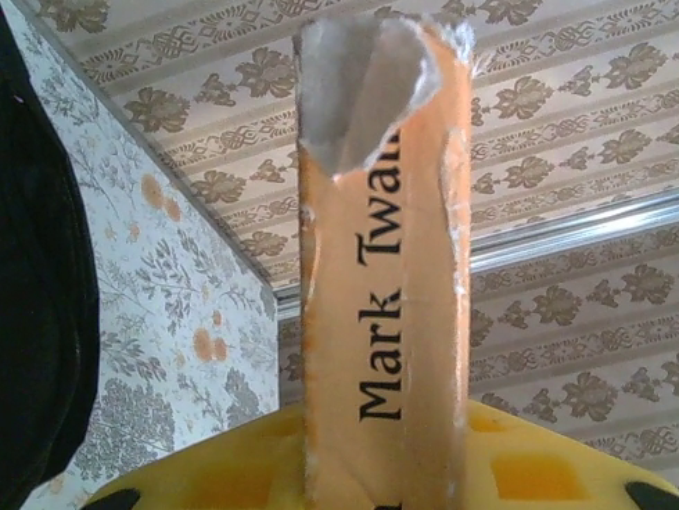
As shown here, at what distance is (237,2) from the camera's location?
0.517 m

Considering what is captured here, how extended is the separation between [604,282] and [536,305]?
108 mm

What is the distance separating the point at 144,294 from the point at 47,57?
234mm

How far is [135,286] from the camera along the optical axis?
53.3 centimetres

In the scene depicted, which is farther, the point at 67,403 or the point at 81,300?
the point at 81,300

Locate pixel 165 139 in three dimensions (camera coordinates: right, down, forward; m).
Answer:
(-0.207, -0.139, 0.651)

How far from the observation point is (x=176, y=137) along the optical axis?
0.651m

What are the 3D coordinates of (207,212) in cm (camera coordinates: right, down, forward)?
(-18.2, -5.9, 75.6)

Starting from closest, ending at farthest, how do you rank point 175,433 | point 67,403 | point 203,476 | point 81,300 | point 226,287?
point 203,476
point 67,403
point 81,300
point 175,433
point 226,287

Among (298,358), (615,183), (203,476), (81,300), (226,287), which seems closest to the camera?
(203,476)

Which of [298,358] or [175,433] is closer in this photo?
[175,433]

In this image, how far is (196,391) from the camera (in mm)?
594

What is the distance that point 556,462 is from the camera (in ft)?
0.233

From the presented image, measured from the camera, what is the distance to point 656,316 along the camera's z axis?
29.38 inches

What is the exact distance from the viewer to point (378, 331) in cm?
5.7

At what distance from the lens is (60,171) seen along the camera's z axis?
0.333 m

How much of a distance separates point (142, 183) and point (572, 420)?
0.618 m

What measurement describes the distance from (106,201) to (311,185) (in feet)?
1.688

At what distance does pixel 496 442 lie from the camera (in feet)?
0.243

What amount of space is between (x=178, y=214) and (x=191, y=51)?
0.189 m

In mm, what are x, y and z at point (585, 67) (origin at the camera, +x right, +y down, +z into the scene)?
(290, -221, 608)

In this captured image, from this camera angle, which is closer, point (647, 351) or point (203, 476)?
point (203, 476)
